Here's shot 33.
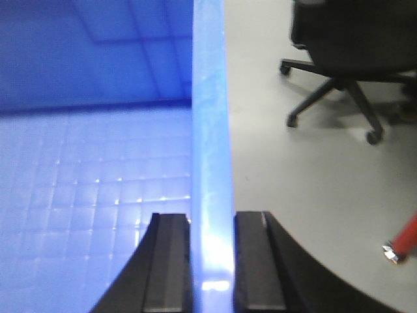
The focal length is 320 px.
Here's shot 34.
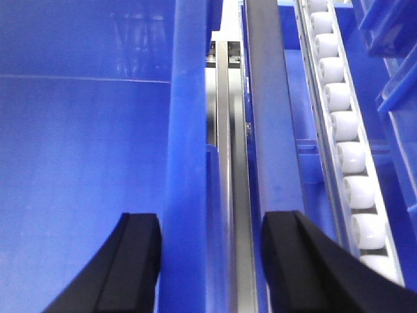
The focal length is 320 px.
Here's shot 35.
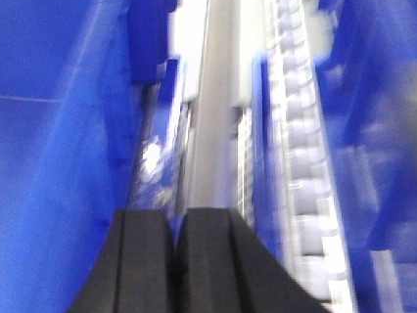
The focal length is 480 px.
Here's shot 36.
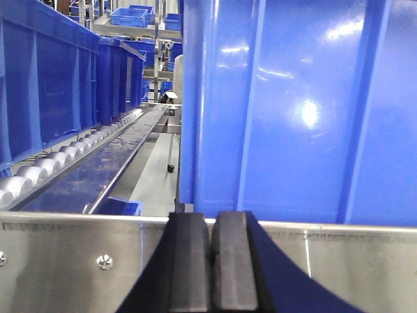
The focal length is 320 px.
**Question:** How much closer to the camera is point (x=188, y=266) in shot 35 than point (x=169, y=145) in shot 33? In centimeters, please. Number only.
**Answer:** 22.2

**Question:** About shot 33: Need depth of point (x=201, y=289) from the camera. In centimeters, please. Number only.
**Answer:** 10.0

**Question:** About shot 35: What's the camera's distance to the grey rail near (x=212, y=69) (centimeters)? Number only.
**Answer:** 52.7

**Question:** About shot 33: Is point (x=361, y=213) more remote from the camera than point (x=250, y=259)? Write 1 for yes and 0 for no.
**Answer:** 1

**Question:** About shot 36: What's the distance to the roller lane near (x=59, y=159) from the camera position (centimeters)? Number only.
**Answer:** 41.1

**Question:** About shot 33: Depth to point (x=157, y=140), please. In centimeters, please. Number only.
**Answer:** 31.5

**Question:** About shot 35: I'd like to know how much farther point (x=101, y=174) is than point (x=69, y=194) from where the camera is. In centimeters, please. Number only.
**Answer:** 9.8

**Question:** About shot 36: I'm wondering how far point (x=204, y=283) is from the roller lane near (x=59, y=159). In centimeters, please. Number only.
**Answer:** 38.3

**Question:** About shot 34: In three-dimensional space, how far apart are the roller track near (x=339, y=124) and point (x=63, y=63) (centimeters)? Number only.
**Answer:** 27.5

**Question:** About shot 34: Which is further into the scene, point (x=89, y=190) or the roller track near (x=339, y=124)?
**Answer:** roller track near (x=339, y=124)

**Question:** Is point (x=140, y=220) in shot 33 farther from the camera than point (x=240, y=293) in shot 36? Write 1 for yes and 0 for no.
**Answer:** 1

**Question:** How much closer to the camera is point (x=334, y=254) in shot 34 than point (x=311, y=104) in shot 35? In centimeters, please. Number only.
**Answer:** 43.5

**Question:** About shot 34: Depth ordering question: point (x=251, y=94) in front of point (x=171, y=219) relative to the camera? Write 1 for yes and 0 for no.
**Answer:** 0

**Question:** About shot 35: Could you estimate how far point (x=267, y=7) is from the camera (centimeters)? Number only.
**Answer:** 67.8

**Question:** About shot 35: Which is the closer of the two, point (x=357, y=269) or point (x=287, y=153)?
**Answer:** point (x=357, y=269)

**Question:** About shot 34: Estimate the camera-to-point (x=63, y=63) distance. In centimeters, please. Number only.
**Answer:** 30.2

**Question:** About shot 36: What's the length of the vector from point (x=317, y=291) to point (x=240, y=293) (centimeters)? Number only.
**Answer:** 1.8

